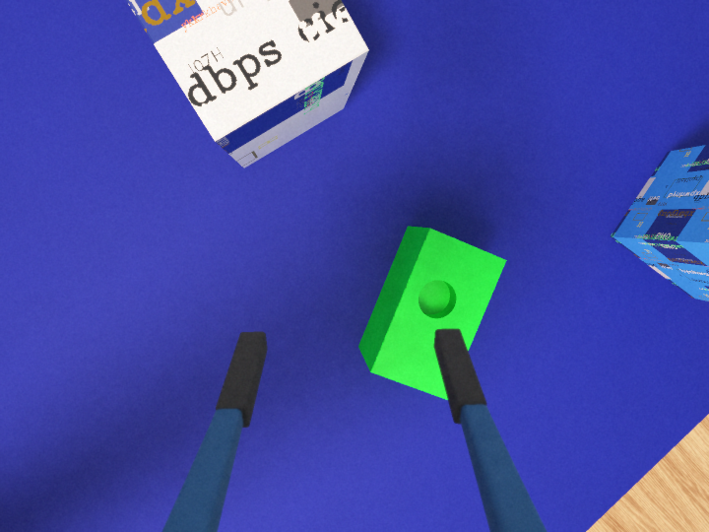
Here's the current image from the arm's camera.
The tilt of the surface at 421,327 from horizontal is 0°.
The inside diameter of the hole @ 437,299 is 3 centimetres.
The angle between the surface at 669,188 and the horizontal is 90°.
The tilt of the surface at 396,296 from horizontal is 89°.
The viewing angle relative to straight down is 9°.
